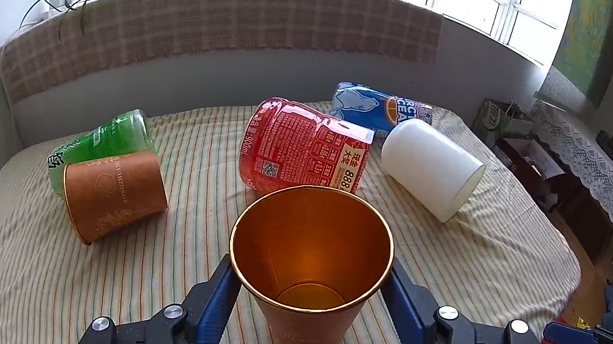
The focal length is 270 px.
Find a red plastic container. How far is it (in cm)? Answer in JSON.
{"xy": [291, 145], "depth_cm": 18.7}
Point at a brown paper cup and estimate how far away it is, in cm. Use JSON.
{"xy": [113, 191], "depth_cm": 15.7}
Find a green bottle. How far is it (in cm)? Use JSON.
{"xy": [125, 135], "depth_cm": 19.4}
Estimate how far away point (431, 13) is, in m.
0.42
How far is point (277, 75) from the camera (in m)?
0.44
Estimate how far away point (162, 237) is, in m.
0.19
